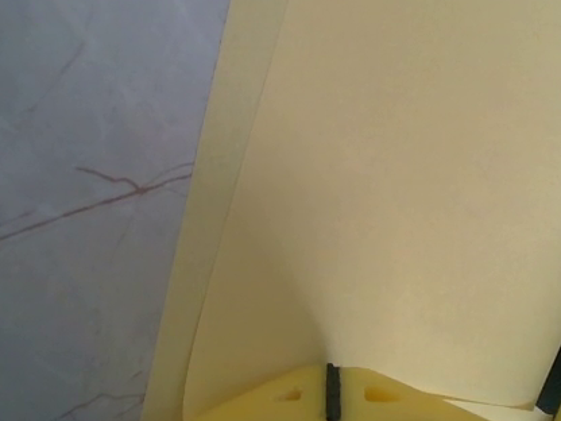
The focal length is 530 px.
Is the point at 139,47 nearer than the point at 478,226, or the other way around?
the point at 139,47

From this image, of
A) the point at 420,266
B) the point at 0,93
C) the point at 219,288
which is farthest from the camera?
the point at 420,266

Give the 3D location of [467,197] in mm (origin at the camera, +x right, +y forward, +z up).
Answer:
(36, 99, 2)

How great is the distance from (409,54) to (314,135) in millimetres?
22

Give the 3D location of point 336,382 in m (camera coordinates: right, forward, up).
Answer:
(0.009, 0.082, -0.027)

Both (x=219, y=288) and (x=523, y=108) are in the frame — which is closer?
(x=219, y=288)

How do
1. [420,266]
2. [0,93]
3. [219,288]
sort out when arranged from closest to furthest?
1. [0,93]
2. [219,288]
3. [420,266]

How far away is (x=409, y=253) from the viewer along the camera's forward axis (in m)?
0.095

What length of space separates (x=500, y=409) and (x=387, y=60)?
0.083m

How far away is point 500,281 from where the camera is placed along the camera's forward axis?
108 millimetres

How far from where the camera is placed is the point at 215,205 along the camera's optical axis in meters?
0.073

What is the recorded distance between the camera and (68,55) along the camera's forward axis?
0.058m

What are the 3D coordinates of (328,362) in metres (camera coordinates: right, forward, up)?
(0.008, 0.092, -0.026)

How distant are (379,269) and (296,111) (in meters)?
0.033

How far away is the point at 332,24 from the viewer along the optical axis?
2.95 inches

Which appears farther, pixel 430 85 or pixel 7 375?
pixel 430 85

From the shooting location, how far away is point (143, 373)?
0.074m

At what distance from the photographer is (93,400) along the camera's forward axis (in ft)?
0.232

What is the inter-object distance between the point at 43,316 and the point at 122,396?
16mm

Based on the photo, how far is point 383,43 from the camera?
0.080 meters

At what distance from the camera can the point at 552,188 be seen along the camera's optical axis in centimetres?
10.6

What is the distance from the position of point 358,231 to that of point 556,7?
2.34 inches
